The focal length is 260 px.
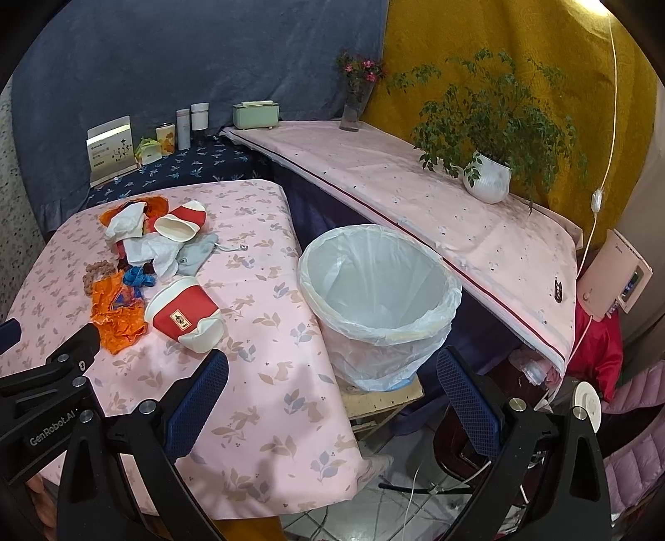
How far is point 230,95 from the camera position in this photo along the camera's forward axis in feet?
2.855

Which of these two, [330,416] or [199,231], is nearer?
[330,416]

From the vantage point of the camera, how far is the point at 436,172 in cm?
79.5

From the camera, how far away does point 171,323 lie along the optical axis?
0.251 m

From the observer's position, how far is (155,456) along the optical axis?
43 millimetres

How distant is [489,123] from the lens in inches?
20.71

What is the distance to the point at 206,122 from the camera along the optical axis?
890 millimetres

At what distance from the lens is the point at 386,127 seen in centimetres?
114.9

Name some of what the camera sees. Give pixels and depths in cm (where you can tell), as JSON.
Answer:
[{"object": "long pink-covered counter", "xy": [415, 195], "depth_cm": 59.1}, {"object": "green box", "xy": [255, 114], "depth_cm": 87.2}, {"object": "flower vase", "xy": [353, 107], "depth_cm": 105.8}, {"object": "potted plant", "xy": [488, 174], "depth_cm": 61.2}, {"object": "cup", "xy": [187, 321], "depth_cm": 26.2}, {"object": "cable", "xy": [596, 201]}]

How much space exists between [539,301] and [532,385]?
0.154m

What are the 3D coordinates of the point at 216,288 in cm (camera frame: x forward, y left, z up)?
(33.8, 16.6, -1.2)

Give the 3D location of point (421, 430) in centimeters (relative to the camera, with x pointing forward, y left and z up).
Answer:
(89.3, -36.0, -62.3)

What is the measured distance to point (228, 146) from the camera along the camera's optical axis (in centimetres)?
94.1

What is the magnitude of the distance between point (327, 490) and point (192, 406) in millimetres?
190

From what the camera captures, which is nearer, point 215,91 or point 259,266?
point 259,266

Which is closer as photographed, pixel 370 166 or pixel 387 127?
pixel 370 166

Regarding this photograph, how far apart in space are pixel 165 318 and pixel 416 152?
108.8cm

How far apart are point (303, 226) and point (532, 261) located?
784 millimetres
